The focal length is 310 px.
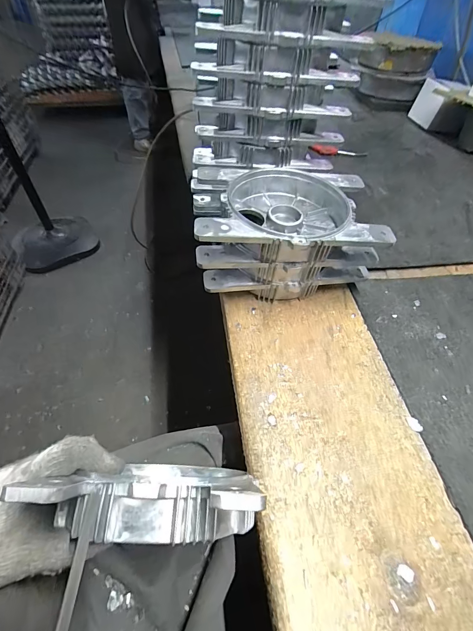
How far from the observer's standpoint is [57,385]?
46.17 inches

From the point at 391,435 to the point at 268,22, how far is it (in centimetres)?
59.1

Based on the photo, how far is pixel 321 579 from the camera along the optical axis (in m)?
0.29

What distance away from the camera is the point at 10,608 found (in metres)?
0.24

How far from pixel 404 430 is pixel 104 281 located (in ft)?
4.87

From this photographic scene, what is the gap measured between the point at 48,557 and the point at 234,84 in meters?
0.65

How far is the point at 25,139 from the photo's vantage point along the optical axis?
219.8 centimetres

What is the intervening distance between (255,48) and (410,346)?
509mm

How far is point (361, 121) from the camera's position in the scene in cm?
119.4

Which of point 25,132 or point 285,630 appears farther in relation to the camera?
point 25,132

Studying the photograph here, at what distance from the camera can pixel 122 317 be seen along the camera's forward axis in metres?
1.44

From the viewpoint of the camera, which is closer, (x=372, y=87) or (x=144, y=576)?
(x=144, y=576)

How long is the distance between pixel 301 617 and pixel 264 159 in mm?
642

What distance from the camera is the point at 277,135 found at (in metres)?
0.57

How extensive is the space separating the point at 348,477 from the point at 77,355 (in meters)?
1.22

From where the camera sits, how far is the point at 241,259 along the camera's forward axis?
44.5 centimetres

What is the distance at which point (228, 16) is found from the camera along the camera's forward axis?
48.5 centimetres

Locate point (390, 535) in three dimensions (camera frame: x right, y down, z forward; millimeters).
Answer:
(158, 225, 319)

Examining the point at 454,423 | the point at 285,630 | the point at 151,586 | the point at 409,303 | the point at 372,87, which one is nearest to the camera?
the point at 285,630

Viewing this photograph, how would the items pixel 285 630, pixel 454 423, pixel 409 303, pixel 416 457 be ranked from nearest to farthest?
pixel 285 630
pixel 416 457
pixel 454 423
pixel 409 303

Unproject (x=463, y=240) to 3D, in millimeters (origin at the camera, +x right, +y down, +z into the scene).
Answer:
(488, -161, 666)

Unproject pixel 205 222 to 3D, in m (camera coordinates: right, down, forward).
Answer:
(-0.042, -0.124, 0.414)
